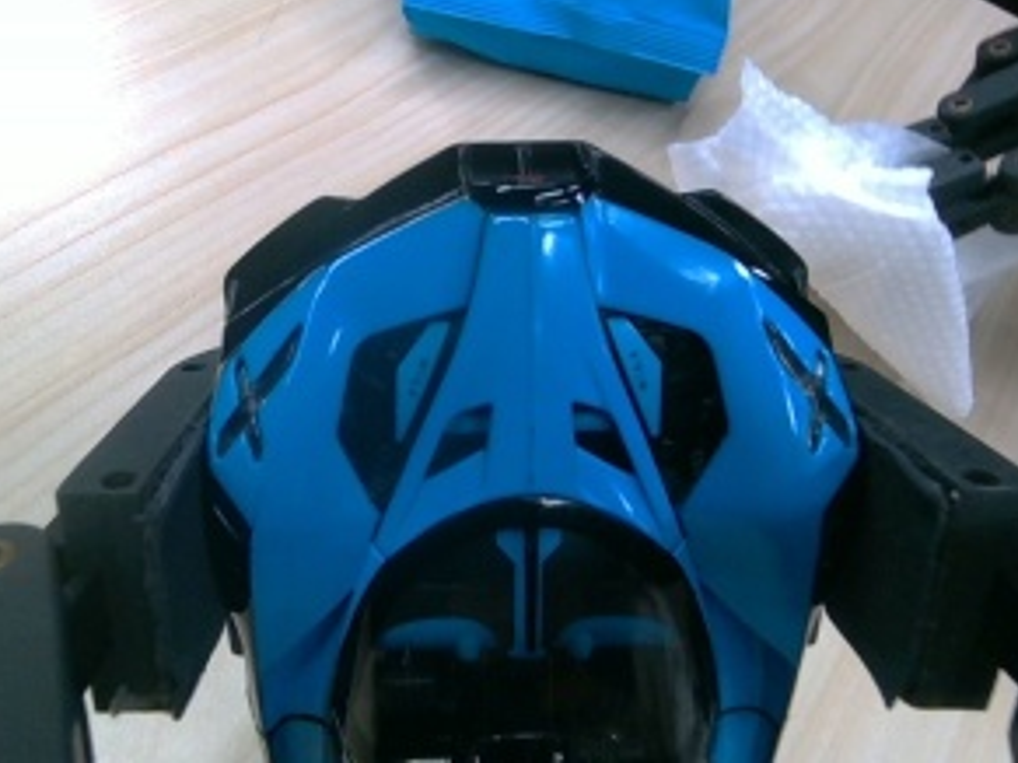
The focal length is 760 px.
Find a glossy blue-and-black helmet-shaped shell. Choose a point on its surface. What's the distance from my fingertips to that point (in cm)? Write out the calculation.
Where the fingertips would meet: at (502, 394), depth ~ 11.4 cm
Glossy blue-and-black helmet-shaped shell: at (533, 421), depth ~ 6.7 cm
Ahead = object depth - fingertip depth = 6.7 - 11.4 = -4.7 cm
Right of the fingertips ~ -0.1 cm
Down from the fingertips ~ -0.1 cm
Total distance = sqrt(ahead**2 + right**2 + down**2) = sqrt((-4.7)**2 + (-0.1)**2 + (-0.1)**2) = 4.7 cm
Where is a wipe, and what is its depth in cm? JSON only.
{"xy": [589, 1], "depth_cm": 25.5}
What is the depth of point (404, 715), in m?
0.073
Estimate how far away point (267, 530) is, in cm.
7.2
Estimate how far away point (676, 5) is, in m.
0.251
